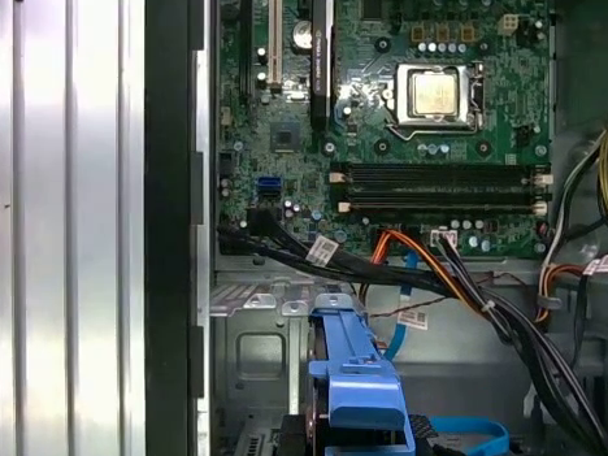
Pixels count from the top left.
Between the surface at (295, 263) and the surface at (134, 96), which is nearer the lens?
surface at (295, 263)
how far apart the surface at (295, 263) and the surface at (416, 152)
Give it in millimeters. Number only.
131
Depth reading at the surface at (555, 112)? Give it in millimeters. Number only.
389
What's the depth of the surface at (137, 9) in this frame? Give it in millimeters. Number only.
405
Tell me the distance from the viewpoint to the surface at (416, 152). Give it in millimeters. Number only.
381
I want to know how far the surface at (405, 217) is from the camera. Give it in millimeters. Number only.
374
